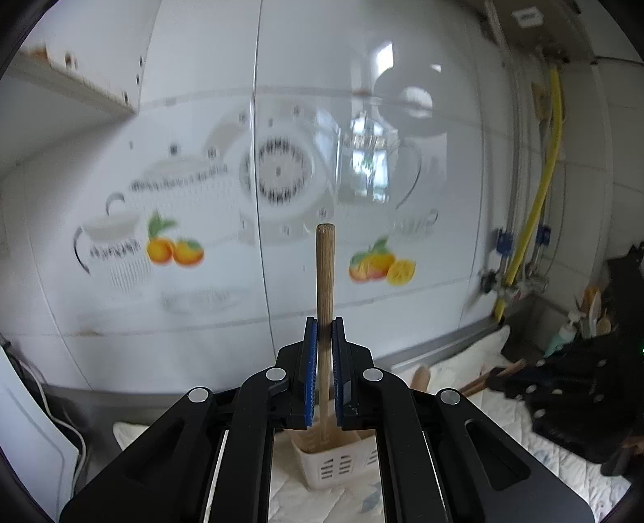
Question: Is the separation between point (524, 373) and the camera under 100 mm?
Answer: No.

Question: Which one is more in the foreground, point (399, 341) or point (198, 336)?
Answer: Point (198, 336) is closer to the camera.

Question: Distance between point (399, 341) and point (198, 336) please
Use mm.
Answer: approx 286 mm

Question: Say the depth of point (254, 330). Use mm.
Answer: 282 mm or so.

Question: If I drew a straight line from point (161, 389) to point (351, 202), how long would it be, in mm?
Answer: About 356 mm.

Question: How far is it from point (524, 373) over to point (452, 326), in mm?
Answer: About 270 mm.

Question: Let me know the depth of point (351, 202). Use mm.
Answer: The depth is 266 mm.

